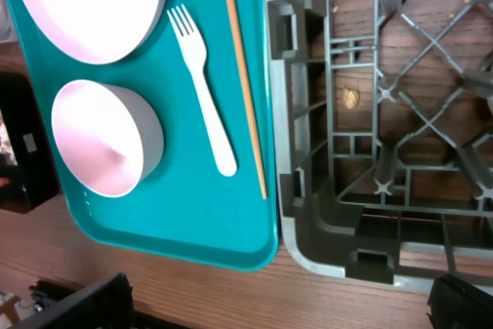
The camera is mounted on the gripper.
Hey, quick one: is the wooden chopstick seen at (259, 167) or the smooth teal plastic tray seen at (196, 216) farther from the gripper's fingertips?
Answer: smooth teal plastic tray
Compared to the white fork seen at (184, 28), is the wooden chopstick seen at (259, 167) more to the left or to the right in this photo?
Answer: right
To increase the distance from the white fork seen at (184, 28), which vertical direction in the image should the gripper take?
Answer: down
